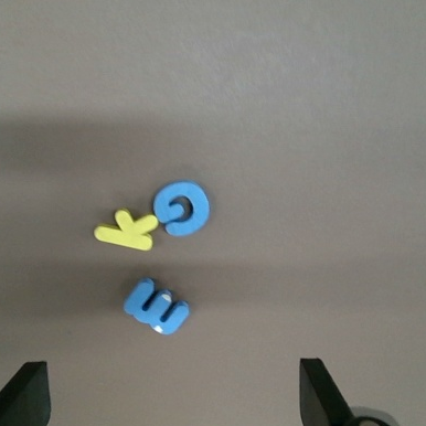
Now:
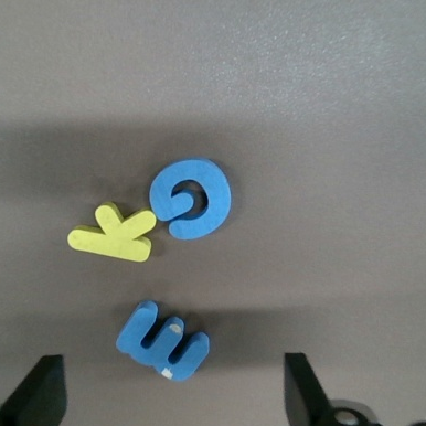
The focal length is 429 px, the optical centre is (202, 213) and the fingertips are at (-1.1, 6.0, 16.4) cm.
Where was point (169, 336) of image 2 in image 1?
[161, 302]
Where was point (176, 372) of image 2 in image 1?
[164, 328]
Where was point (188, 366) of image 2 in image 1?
[173, 324]
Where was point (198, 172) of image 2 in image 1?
[187, 191]
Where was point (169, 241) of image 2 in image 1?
[165, 236]
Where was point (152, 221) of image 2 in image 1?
[155, 222]
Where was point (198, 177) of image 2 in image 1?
[187, 193]
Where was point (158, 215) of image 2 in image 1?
[159, 219]
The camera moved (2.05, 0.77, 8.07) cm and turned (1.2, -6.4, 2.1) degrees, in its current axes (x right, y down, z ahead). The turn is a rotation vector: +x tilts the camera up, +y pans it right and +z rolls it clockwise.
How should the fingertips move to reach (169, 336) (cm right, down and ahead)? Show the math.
In image 1: (161, 302)
Lens distortion: small
With the camera's turn undone = (161, 302) rotated by (-1.2, 6.4, -2.1) degrees = (212, 312)
Parallax in x = 212 - 169 = 43 px
Pixels from centre = 212 - 202 = 10 px
Depth = (focal length * move right - pixels from centre * move ahead) / parallax = (429 * 2.05 - 10 * 8.07) / 43 = (879.45 - 80.7) / 43 = 798.75 / 43 = 18.6 cm
Right of the camera = (x - centre x) * depth / focal length = (169 - 202) * 18.6 / 429 = -1.4 cm
Down from the camera = (y - centre y) * depth / focal length = (336 - 213) * 18.6 / 429 = 5.3 cm
Offset = (right, down, depth) - fingertips = (-1.4, 5.3, 18.6) - (-1.1, 6.0, 16.4) = (-0.3, -0.7, 2.2) cm
Between the fingers? no
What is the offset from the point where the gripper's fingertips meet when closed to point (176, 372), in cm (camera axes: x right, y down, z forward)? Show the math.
In image 1: (164, 328)
Lens distortion: small
With the camera's turn undone = (164, 328) rotated by (-1.2, 6.4, -2.1) degrees = (216, 338)
Parallax in x = 216 - 176 = 40 px
Pixels from centre = 216 - 202 = 14 px
Depth = (focal length * move right - pixels from centre * move ahead) / parallax = (429 * 2.05 - 14 * 8.07) / 40 = (879.45 - 112.98) / 40 = 766.47 / 40 = 19.2 cm
Right of the camera = (x - centre x) * depth / focal length = (176 - 202) * 19.2 / 429 = -1.2 cm
Down from the camera = (y - centre y) * depth / focal length = (372 - 213) * 19.2 / 429 = 7.1 cm
Offset = (right, down, depth) - fingertips = (-1.2, 7.1, 19.2) - (-1.1, 6.0, 16.4) = (-0.1, 1.1, 2.8) cm
Between the fingers? no
